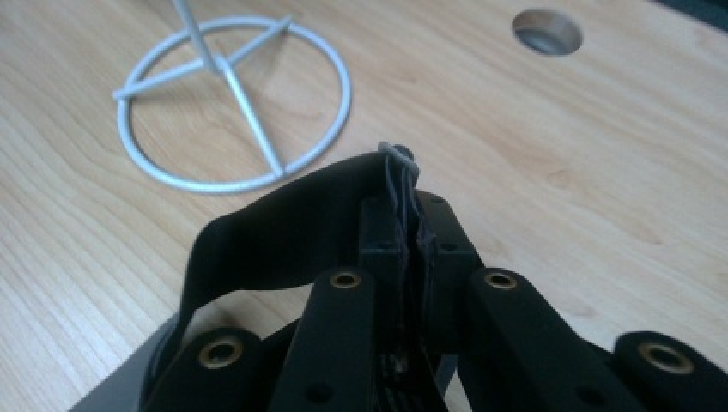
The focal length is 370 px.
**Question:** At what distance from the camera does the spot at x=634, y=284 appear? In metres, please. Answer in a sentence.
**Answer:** From the viewpoint of this photo, the spot at x=634, y=284 is 0.183 m away.

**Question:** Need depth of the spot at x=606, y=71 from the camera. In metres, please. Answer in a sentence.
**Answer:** The camera sees the spot at x=606, y=71 at a depth of 0.247 m.

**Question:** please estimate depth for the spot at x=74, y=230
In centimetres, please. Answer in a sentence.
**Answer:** In camera coordinates, the spot at x=74, y=230 has a depth of 18.6 cm.

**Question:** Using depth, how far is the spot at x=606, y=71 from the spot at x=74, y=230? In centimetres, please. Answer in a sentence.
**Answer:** Going straight from the spot at x=606, y=71 to the spot at x=74, y=230 covers 32.9 cm.

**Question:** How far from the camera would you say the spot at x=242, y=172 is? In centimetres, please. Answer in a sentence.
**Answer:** The spot at x=242, y=172 is at a depth of 20.4 cm.

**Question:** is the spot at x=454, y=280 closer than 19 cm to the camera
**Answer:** Yes.

